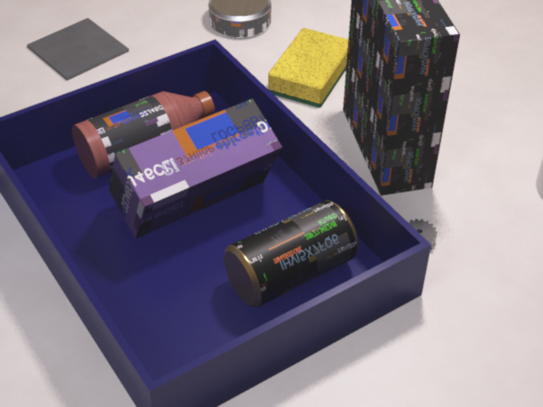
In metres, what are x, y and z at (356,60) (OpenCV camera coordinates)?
(0.096, -0.161, 1.030)

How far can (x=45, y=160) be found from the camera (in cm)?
105.3

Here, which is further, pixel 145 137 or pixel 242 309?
pixel 145 137

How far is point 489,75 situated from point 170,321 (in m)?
0.55

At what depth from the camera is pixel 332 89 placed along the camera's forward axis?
1.15 meters

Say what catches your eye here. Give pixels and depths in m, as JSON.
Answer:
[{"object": "tile", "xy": [77, 48], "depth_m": 1.206}]

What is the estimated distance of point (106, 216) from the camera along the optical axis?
3.248 feet

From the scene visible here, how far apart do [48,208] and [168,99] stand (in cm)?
17.9

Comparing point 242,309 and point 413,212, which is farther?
point 413,212

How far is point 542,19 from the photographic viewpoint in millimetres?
1270

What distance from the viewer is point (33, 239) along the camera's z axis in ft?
3.12

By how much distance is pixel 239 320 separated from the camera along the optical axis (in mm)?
891

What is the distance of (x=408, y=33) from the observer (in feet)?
2.90

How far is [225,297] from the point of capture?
2.991 ft

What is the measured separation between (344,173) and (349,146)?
0.14 m

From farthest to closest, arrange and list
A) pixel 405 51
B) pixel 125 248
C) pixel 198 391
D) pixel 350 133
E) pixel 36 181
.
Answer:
pixel 350 133
pixel 36 181
pixel 125 248
pixel 405 51
pixel 198 391

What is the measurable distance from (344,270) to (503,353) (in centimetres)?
17.7

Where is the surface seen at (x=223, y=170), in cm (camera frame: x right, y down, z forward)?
(-4.9, -3.4, 92.7)
